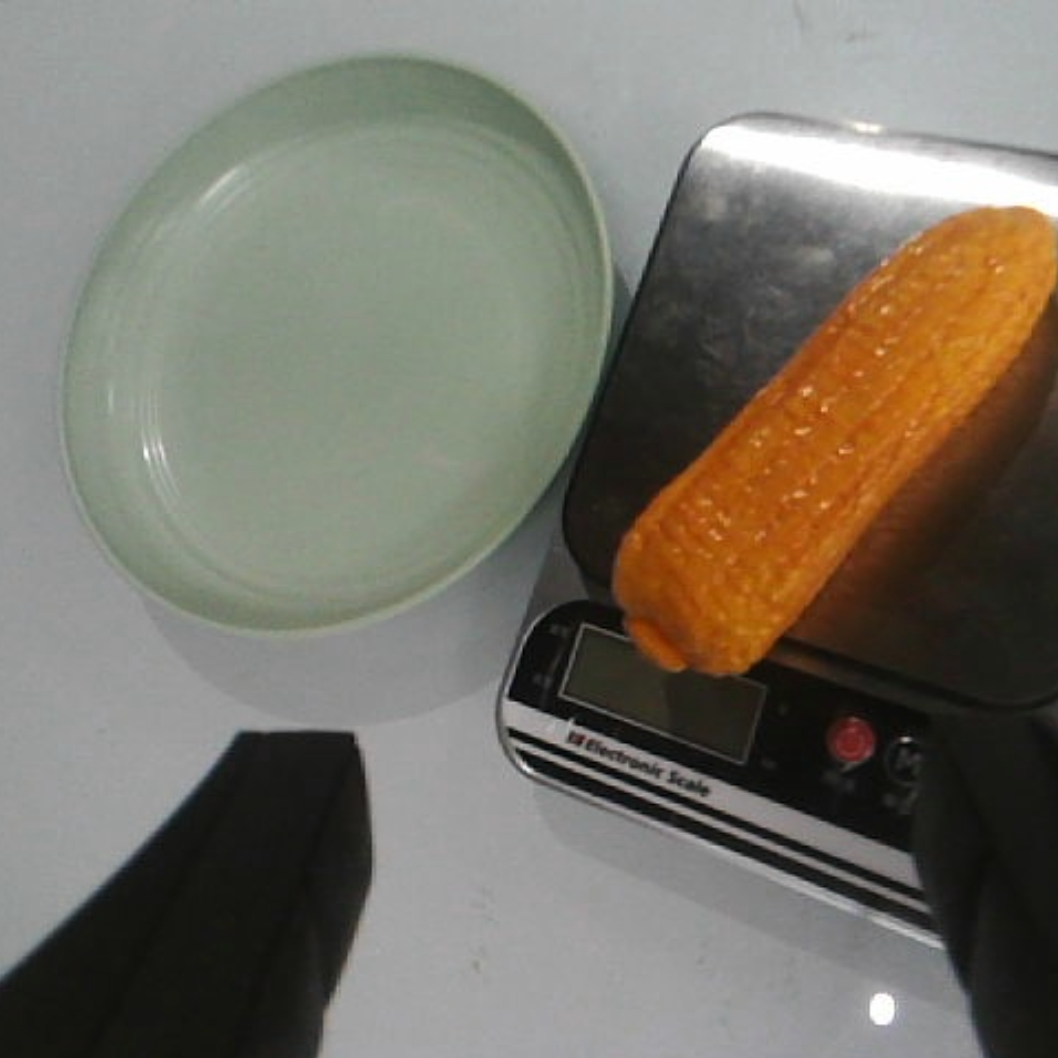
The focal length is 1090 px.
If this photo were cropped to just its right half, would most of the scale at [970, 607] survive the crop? yes
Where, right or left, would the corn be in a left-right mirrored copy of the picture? left
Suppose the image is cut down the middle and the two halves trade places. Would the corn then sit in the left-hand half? yes
